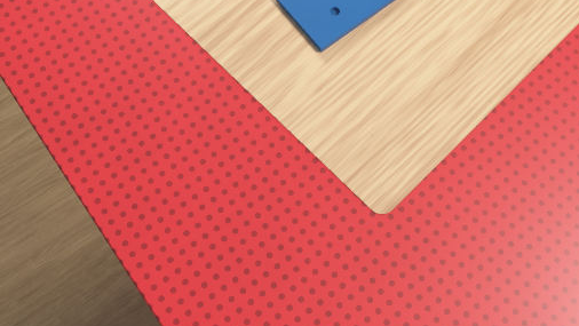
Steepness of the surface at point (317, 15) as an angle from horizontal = 0°
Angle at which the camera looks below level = 71°
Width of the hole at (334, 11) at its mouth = 11mm
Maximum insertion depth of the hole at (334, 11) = 6mm
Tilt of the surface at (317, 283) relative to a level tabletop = 0°
